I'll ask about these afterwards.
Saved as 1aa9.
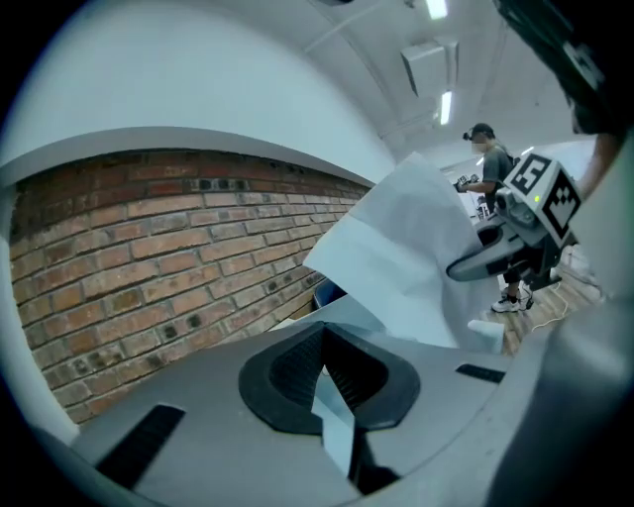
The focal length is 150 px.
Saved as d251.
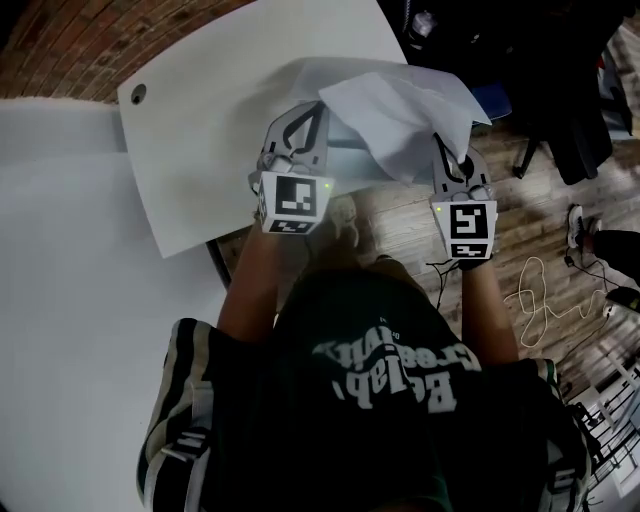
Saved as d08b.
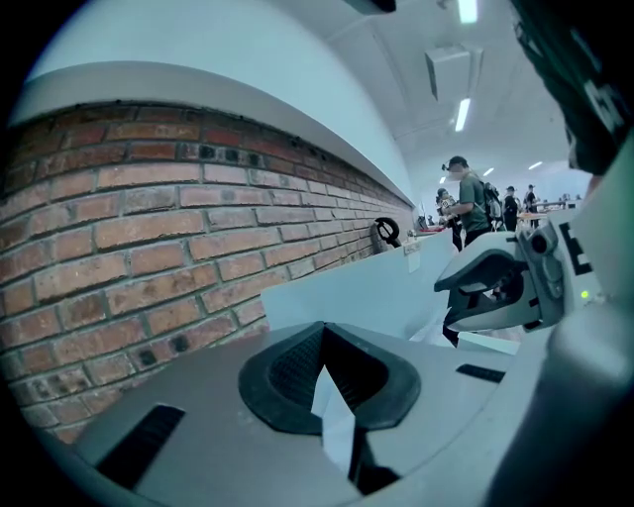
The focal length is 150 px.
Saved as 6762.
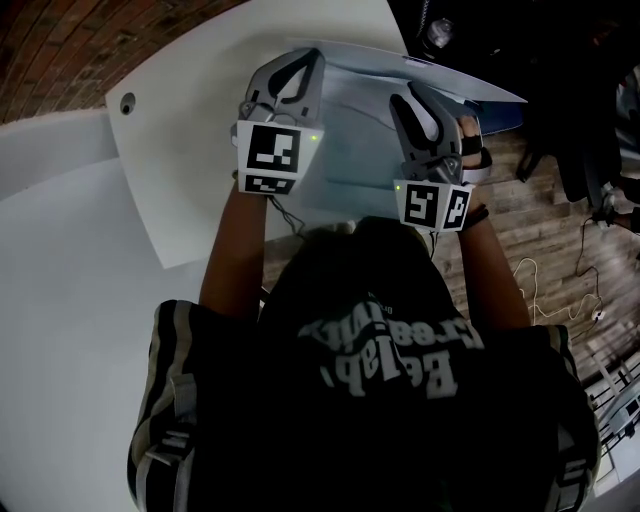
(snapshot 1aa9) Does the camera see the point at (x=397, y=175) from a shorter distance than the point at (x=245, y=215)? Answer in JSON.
{"value": true}

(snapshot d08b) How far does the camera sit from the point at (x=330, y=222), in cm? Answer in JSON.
{"value_cm": 61.4}

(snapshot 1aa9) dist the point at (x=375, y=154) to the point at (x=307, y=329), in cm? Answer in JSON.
{"value_cm": 218.6}

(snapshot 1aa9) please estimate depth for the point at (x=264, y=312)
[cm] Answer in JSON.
{"value_cm": 50.1}

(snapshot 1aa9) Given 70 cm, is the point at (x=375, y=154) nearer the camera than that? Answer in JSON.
{"value": false}

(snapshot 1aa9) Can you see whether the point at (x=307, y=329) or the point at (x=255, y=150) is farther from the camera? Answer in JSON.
{"value": "point at (x=255, y=150)"}

